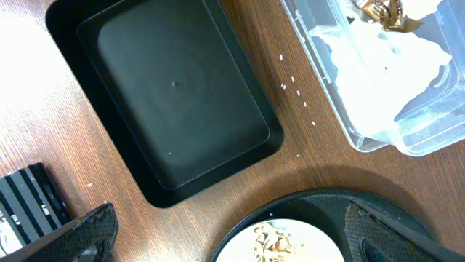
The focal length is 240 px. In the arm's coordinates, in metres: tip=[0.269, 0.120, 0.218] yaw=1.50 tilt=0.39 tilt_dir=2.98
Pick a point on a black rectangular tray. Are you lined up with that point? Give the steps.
Black rectangular tray: pixel (154, 54)
Where the gripper would land: (225, 145)
Offset right in the image ≈ -0.095 m
Offset up in the image ≈ 0.119 m
Image right, in the arm's axes = (cos(yaw), sin(yaw)) = (cos(1.50), sin(1.50)) = (0.071, 0.997)
Image up, in the arm's axes = (-sin(yaw), cos(yaw)) = (-0.997, 0.071)
Move = offset right × image right + offset up × image up = -0.095 × (0.071, 0.997) + 0.119 × (-0.997, 0.071) = (-0.125, -0.086) m
Goal = tip + move = (0.269, 0.120) + (-0.125, -0.086) = (0.144, 0.034) m
Distance to move = √((-0.125)² + (-0.086)²) = 0.152 m
Lined up (within 0.02 m)? 0.152 ≥ 0.02, so no
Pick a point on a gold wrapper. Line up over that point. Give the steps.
Gold wrapper: pixel (397, 22)
Where the gripper would land: (225, 145)
Offset right in the image ≈ 0.215 m
Offset up in the image ≈ 0.159 m
Image right, in the arm's axes = (cos(yaw), sin(yaw)) = (cos(1.50), sin(1.50)) = (0.071, 0.997)
Image up, in the arm's axes = (-sin(yaw), cos(yaw)) = (-0.997, 0.071)
Move = offset right × image right + offset up × image up = 0.215 × (0.071, 0.997) + 0.159 × (-0.997, 0.071) = (-0.143, 0.226) m
Goal = tip + move = (0.269, 0.120) + (-0.143, 0.226) = (0.126, 0.346) m
Distance to move = √((-0.143)² + 0.226²) = 0.267 m
Lined up to begin with (within 0.02 m)? 0.267 ≥ 0.02, so no
